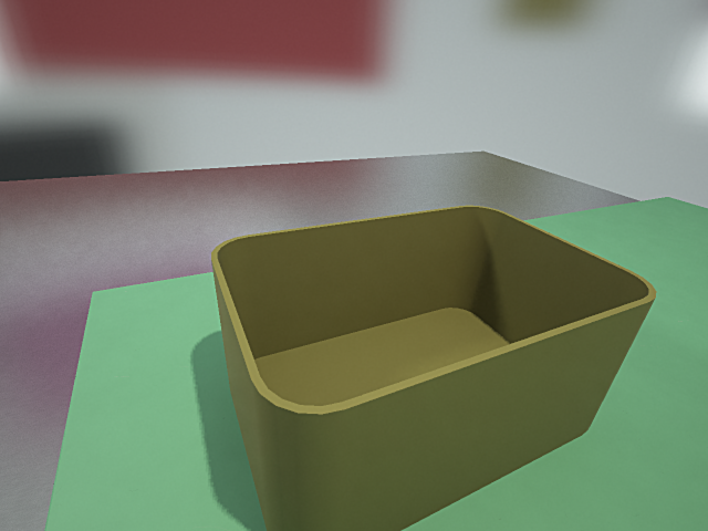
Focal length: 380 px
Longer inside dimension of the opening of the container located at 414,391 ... 39.7 centimetres
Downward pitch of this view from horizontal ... 29°
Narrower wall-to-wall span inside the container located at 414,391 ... 26.2 centimetres
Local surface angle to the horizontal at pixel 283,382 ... 0°
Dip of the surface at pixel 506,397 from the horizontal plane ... 90°
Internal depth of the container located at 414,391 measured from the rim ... 18.3 centimetres
